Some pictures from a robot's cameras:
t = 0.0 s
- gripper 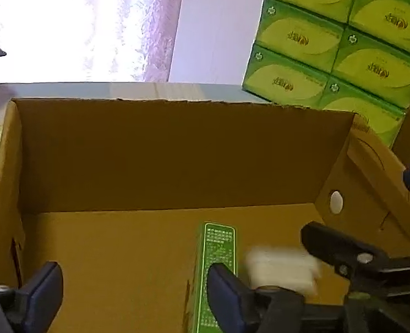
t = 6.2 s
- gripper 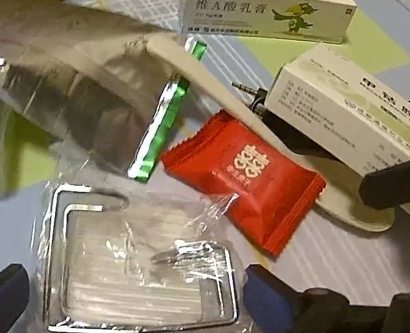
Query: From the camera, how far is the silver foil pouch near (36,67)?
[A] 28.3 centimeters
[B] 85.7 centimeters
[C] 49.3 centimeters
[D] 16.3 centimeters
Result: D
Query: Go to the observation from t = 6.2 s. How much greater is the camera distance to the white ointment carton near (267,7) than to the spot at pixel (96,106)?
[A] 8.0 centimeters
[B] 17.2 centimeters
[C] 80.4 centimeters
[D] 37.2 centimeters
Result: A
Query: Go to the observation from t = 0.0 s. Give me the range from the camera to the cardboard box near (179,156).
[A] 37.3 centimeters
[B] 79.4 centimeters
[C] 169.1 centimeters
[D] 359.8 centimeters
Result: A
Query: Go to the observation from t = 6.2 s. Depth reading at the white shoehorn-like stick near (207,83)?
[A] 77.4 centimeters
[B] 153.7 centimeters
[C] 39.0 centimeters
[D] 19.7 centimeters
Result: D
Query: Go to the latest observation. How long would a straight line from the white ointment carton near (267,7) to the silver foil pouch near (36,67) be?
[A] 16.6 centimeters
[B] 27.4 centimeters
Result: A
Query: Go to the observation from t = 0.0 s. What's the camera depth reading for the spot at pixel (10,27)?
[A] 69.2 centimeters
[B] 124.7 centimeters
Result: B
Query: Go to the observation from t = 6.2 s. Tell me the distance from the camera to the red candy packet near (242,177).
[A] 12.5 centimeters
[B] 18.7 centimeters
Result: B
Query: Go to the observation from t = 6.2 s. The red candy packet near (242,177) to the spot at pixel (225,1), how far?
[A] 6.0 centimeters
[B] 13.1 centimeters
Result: B
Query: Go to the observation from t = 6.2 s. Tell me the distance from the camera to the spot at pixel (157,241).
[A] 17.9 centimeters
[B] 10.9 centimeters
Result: A
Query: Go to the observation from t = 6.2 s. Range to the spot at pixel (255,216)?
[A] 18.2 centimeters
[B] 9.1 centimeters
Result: A
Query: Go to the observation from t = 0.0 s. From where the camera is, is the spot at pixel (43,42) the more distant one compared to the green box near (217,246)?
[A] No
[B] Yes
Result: B
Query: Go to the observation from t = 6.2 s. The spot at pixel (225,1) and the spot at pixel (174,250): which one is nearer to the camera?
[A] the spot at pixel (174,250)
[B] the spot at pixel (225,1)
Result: A
